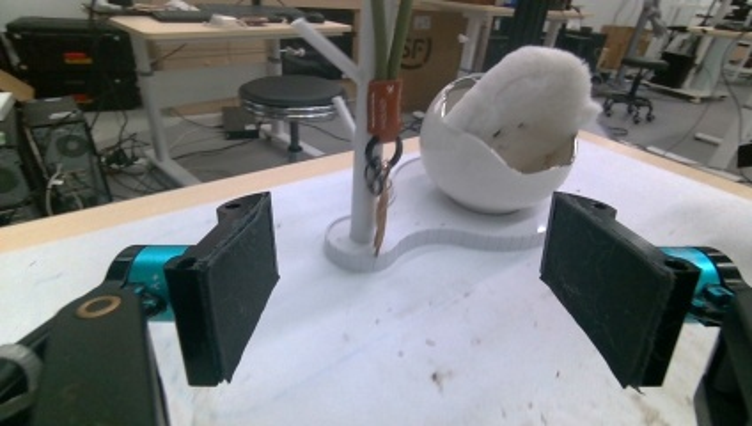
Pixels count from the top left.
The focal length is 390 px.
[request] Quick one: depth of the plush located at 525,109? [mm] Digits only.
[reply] 300
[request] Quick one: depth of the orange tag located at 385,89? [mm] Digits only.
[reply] 223
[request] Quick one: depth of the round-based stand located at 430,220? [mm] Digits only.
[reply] 332
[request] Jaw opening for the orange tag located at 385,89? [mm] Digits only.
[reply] 19
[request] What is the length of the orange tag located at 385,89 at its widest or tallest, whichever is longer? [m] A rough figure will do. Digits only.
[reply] 0.04
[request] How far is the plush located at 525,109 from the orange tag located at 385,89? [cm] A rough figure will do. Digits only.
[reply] 14
